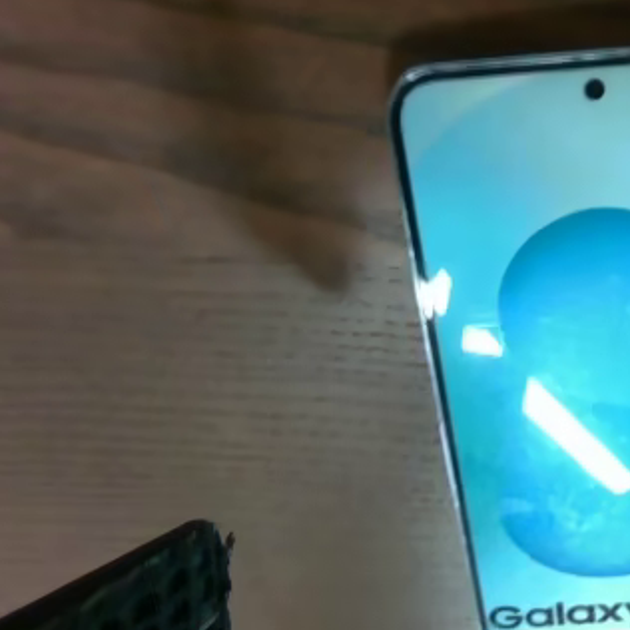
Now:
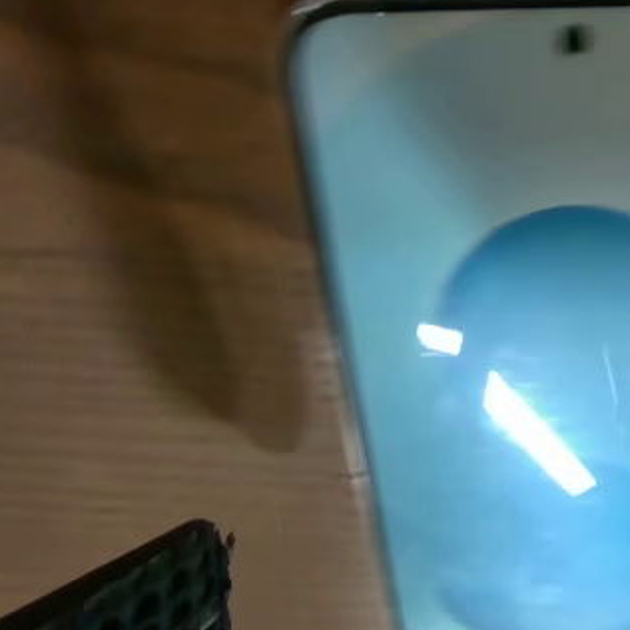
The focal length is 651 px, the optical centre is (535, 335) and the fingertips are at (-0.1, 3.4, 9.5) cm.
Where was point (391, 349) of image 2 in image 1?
[464, 324]
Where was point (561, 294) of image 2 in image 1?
[592, 274]
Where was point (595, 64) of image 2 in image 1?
[611, 106]
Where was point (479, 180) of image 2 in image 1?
[530, 192]
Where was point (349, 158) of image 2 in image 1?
[436, 181]
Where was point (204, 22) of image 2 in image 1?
[334, 91]
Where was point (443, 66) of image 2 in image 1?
[503, 112]
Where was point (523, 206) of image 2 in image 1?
[562, 209]
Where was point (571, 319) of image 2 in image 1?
[600, 294]
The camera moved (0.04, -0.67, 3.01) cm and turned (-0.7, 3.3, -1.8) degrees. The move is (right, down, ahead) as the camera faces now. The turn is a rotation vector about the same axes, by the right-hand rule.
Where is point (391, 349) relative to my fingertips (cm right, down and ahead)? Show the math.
In image 1: (464, 324)
Lens distortion: small
Corrected for the turn = (464, 324) rotated by (0.7, -3.3, 1.8) degrees = (426, 313)
Shift in y = 313 - 349 = -36 px
Pixels from centre = 313 - 335 = -22 px
Depth = (focal length * move down - pixels from centre * move ahead) / shift = (651 * (-0.67) - (-22) * 3.01) / (-36) = (-436.17 - (-66.22)) / (-36) = -369.95 / (-36) = 10.3 cm
Right of the camera = (x - centre x) * depth / focal length = (391 - 535) * 10.3 / 651 = -2.3 cm
Down from the camera = (y - centre y) * depth / focal length = (349 - 335) * 10.3 / 651 = 0.2 cm
Offset = (right, down, depth) - fingertips = (-2.3, 0.2, 10.3) - (-0.1, 3.4, 9.5) = (-2.2, -3.2, 0.8) cm
Between the fingers? no
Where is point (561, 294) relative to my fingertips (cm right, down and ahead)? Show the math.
In image 1: (592, 274)
Lens distortion: small
Corrected for the turn = (592, 274) rotated by (0.7, -3.3, 1.8) degrees = (556, 267)
Shift in y = 267 - 294 = -27 px
Pixels from centre = 267 - 335 = -68 px
Depth = (focal length * move down - pixels from centre * move ahead) / shift = (651 * (-0.67) - (-68) * 3.01) / (-27) = (-436.17 - (-204.68)) / (-27) = -231.49 / (-27) = 8.6 cm
Right of the camera = (x - centre x) * depth / focal length = (561 - 535) * 8.6 / 651 = 0.3 cm
Down from the camera = (y - centre y) * depth / focal length = (294 - 335) * 8.6 / 651 = -0.5 cm
Offset = (right, down, depth) - fingertips = (0.3, -0.5, 8.6) - (-0.1, 3.4, 9.5) = (0.4, -3.9, -0.9) cm
Between the fingers? no
